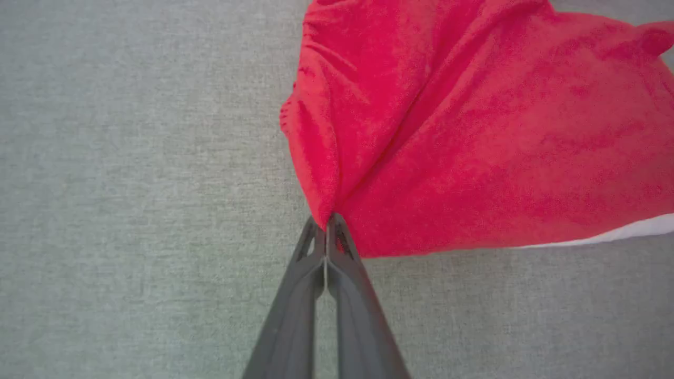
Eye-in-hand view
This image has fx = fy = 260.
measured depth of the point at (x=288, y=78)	14.2cm
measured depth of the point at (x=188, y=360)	11.1cm
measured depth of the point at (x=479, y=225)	12.7cm
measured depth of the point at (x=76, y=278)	11.3cm
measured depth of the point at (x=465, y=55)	14.0cm
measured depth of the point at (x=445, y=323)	12.2cm
